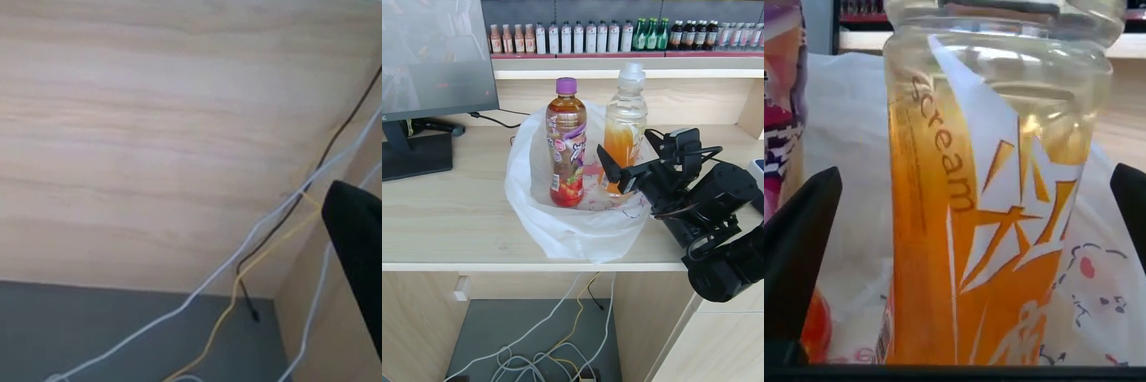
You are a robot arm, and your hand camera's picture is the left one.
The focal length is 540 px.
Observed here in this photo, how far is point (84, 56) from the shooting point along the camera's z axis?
0.858 metres

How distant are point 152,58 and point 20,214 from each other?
0.440 meters

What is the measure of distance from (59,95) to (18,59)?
0.093 m

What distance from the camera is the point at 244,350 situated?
123.7 centimetres

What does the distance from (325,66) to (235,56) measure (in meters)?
0.150

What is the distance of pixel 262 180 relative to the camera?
3.591ft

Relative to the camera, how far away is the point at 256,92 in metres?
0.956

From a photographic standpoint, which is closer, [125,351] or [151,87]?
[151,87]

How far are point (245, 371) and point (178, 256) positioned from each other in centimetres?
28.9

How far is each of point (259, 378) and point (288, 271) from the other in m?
0.249

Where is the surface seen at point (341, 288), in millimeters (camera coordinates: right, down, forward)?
(280, 188, 1084)

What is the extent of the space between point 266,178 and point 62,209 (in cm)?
41.2

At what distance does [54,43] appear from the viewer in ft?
2.735

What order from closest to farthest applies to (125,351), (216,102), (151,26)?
(151,26) < (216,102) < (125,351)

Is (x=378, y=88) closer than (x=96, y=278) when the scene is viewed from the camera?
Yes

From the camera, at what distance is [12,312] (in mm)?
1142

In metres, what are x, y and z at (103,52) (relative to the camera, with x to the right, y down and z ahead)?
(-0.142, -0.221, 0.860)

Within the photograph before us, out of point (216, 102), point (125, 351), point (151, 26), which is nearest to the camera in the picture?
point (151, 26)

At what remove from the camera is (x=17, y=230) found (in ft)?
3.627

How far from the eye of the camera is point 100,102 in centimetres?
92.2

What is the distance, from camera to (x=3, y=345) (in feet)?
3.567

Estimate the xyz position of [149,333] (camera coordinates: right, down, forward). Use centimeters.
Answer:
(-9.6, 32.5, 119.8)

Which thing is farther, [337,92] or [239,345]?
[239,345]
